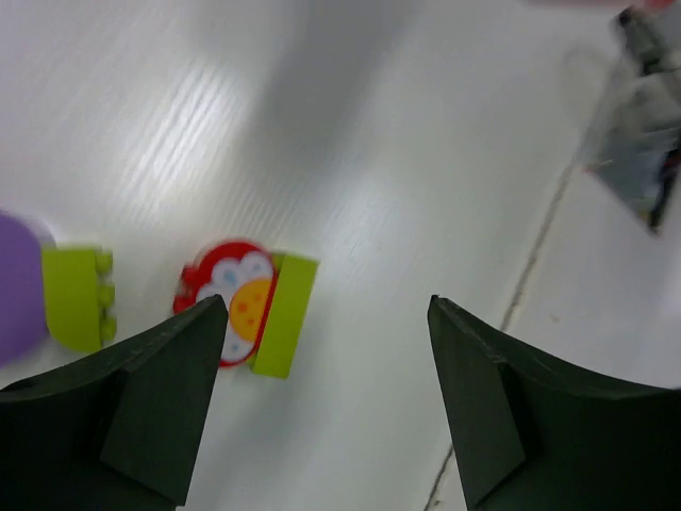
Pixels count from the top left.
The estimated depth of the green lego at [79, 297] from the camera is 174 mm.
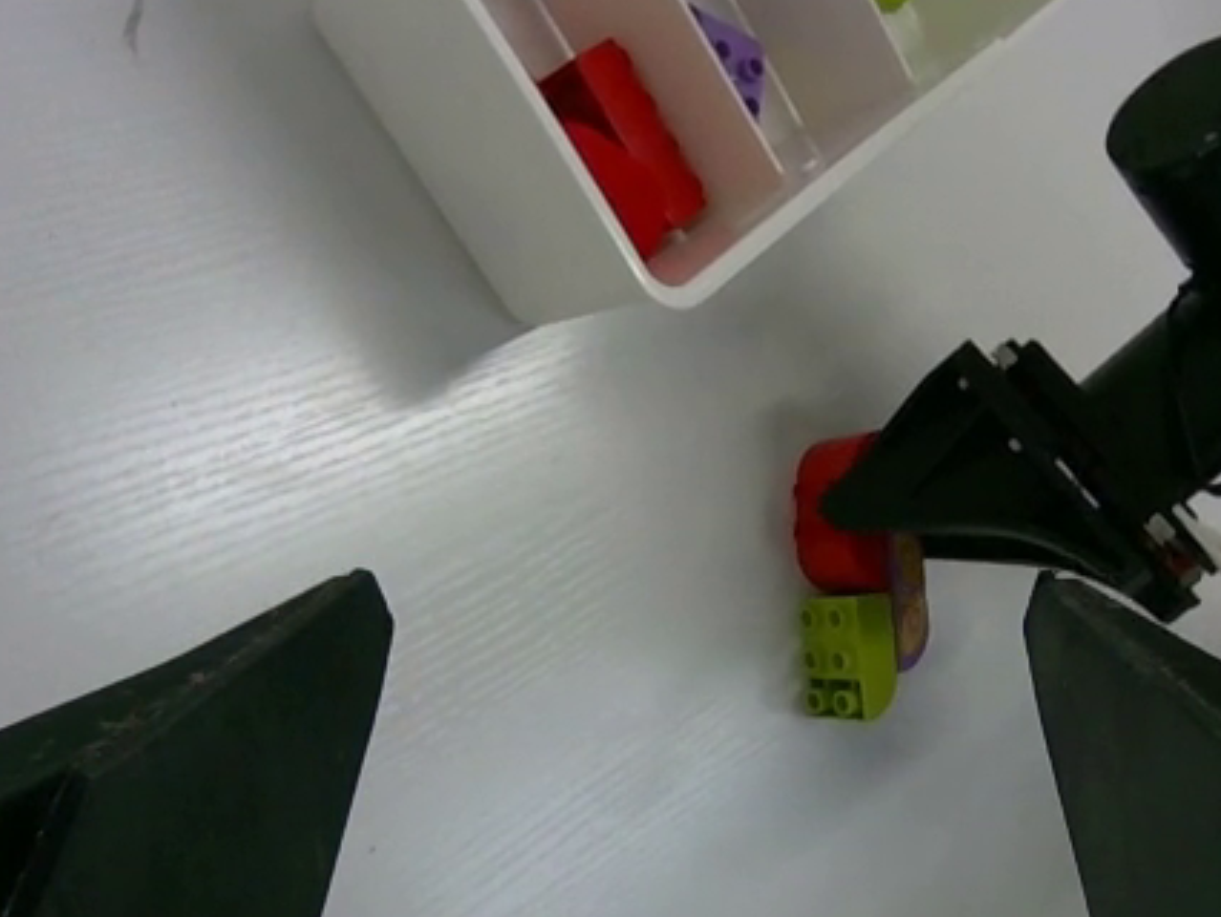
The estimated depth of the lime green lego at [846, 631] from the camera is 429 mm.
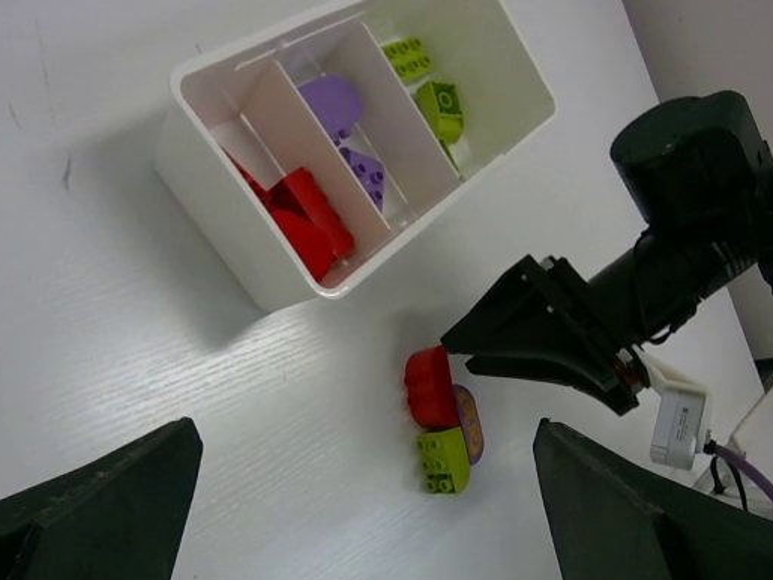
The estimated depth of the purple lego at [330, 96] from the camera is 414 mm.
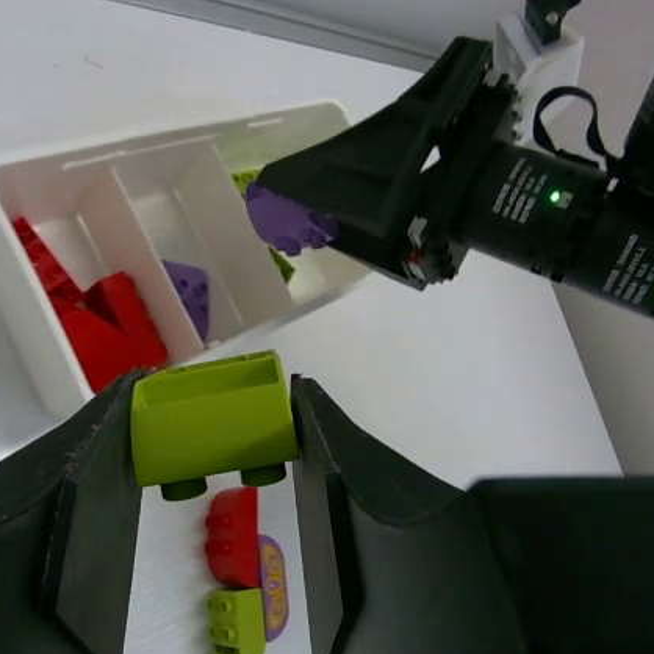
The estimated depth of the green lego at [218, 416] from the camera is 125 mm.
